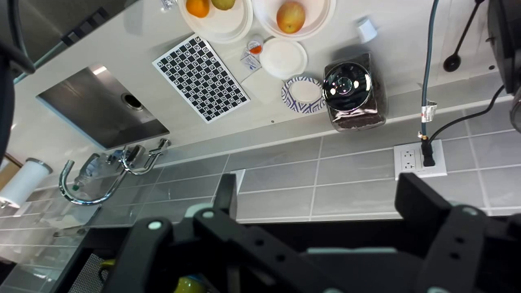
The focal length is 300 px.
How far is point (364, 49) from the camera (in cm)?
85.4
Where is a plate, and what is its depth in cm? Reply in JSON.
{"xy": [223, 27], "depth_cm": 87.1}
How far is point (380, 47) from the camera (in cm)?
83.5
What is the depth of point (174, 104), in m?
1.167
